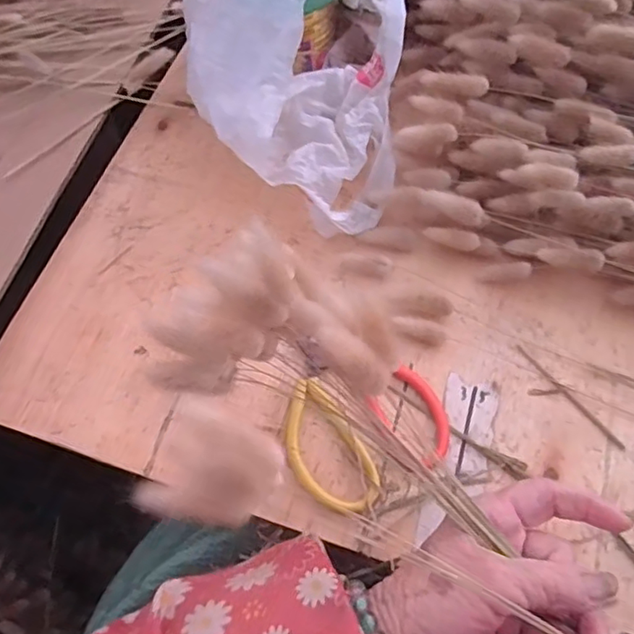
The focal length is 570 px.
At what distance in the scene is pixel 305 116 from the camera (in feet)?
1.50

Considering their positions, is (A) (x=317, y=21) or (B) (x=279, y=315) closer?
(B) (x=279, y=315)

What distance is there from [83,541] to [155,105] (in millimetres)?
616

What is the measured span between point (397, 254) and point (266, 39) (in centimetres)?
19.1

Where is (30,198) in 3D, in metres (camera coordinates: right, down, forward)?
(-0.233, -0.097, 0.462)

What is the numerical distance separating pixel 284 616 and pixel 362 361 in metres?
0.12

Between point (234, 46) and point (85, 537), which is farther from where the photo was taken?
point (85, 537)

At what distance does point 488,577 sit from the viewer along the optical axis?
0.26m

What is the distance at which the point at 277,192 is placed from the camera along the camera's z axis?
0.50 meters

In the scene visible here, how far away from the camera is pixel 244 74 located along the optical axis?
1.328 ft

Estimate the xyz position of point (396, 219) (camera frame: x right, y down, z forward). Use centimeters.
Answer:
(6.7, -8.2, 47.8)

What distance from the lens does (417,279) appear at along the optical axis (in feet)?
1.51

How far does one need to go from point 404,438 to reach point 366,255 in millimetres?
145

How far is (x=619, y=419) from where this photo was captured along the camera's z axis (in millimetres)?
411

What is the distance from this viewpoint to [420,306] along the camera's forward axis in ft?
1.42

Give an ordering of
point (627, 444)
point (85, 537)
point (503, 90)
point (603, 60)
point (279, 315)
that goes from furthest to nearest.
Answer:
point (85, 537) → point (503, 90) → point (603, 60) → point (627, 444) → point (279, 315)

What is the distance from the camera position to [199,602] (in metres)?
0.29

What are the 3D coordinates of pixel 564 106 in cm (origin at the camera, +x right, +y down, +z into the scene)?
(19.3, -16.5, 44.3)

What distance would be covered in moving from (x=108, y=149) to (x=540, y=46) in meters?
0.37

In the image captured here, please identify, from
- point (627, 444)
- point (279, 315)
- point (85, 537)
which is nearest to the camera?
point (279, 315)

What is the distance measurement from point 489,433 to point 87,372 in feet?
0.97

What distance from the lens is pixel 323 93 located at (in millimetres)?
475

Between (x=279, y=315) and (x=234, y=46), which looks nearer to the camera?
(x=279, y=315)
